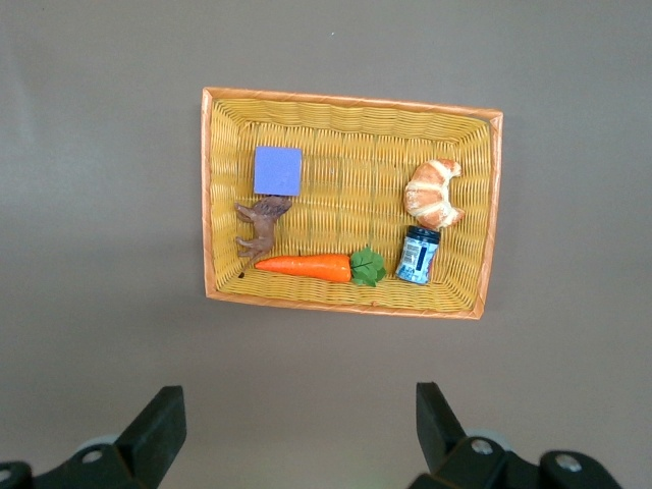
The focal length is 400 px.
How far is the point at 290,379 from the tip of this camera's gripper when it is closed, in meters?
0.496

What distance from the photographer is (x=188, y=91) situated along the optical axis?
22.38 inches

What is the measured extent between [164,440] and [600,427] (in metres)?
0.758

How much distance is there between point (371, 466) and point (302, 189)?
1.541 ft

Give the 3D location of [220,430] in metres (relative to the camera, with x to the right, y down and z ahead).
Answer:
(-0.177, 0.304, 0.646)

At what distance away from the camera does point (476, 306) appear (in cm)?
55.6

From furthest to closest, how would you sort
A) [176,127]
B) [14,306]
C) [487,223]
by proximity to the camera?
1. [14,306]
2. [176,127]
3. [487,223]

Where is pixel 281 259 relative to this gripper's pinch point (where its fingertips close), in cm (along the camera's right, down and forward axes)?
(-5.8, -4.0, 42.0)

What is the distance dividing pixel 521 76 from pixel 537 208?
19.3cm

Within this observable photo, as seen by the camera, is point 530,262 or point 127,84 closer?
point 127,84

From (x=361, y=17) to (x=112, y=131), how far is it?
397 mm

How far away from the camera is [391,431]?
0.645 meters

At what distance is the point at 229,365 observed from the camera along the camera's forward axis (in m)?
0.629

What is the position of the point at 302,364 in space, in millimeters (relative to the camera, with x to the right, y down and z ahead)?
(-42, 188, 628)

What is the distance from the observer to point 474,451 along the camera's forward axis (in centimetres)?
10.2

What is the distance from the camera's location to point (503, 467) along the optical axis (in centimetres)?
9.7

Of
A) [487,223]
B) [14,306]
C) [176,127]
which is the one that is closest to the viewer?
[487,223]

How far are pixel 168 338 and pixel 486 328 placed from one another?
0.503 m

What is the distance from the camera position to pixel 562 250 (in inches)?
23.66

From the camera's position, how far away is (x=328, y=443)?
649 millimetres

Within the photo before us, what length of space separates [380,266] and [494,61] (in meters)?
0.336

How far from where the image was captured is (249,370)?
630mm

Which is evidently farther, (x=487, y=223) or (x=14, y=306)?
(x=14, y=306)

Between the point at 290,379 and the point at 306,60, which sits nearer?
the point at 306,60

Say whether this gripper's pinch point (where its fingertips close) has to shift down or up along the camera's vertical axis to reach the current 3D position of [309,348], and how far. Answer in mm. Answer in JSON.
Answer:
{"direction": "down", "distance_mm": 103}

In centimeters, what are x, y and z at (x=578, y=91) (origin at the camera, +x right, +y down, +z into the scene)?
(36.2, -22.5, 56.6)

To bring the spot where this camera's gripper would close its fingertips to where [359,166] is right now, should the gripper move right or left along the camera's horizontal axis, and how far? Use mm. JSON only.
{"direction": "right", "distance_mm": 56}
